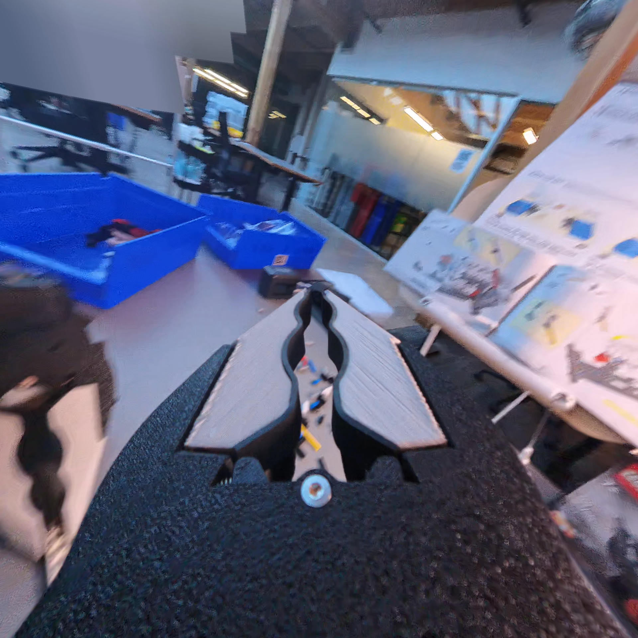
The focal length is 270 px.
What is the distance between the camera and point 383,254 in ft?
16.251

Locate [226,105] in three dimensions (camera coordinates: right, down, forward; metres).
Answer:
(-1.654, -3.797, 4.767)

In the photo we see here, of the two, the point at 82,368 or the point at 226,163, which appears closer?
the point at 82,368

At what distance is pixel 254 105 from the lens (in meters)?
4.819

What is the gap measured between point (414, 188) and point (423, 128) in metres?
0.953

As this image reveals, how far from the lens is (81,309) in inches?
14.17

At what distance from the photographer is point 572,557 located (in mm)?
326

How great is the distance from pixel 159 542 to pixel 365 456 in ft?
0.155

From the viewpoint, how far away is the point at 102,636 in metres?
0.036

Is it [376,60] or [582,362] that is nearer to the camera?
[582,362]

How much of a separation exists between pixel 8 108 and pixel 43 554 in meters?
3.430

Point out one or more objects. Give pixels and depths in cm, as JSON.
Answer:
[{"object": "instruction booklet", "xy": [552, 276], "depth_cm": 33.6}, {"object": "bench", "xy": [172, 310], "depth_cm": 42.7}]

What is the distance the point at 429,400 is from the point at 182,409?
6.8cm

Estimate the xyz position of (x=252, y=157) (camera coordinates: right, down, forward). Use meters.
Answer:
(-0.814, -1.990, 3.289)

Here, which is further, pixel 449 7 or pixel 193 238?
pixel 449 7

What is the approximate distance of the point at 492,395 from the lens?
6.828 ft

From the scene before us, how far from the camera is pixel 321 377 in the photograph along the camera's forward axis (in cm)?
42.5

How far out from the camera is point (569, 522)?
0.337 m
